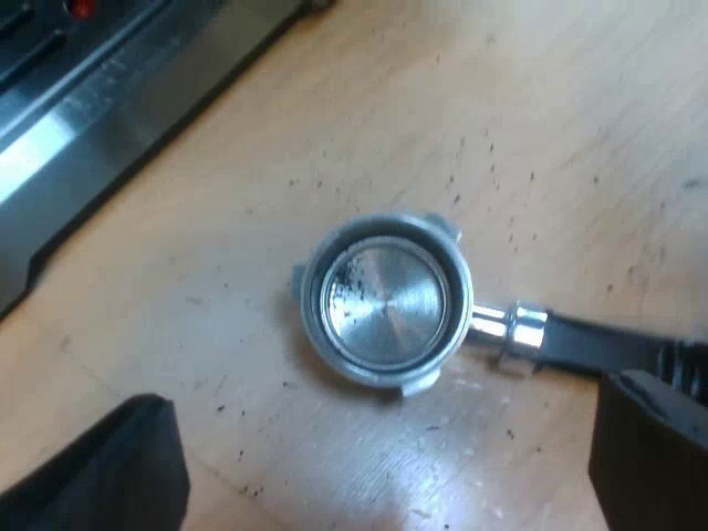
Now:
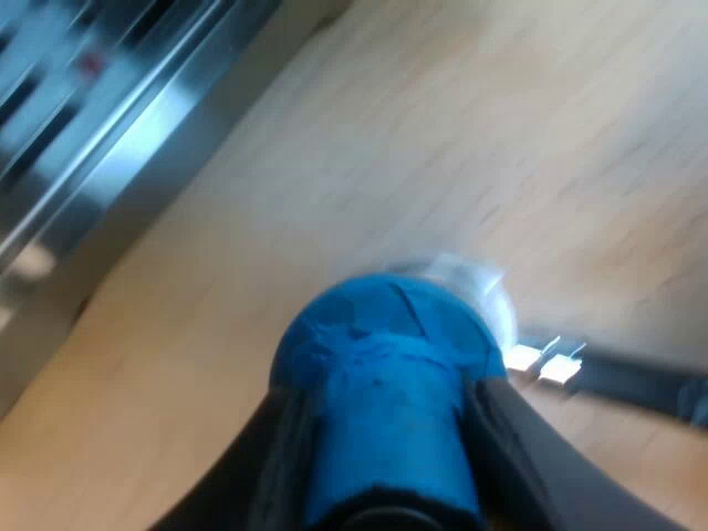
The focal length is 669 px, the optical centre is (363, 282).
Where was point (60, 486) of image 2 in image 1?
out of view
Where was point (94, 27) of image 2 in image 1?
out of view
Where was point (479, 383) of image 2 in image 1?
on the gripper
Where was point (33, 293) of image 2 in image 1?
out of view
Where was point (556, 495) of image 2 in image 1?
on the gripper
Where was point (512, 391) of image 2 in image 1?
on the gripper
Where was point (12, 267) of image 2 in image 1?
out of view
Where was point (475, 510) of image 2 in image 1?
on the gripper
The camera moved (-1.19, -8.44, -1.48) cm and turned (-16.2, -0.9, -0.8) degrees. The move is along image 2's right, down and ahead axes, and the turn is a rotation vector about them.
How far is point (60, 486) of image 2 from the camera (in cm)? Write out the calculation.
In image 1: out of view, so can't triangulate
Estimated depth ≈ 26.0 cm
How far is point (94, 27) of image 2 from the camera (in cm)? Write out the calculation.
In image 1: out of view, so can't triangulate
Estimated depth ≈ 22.0 cm
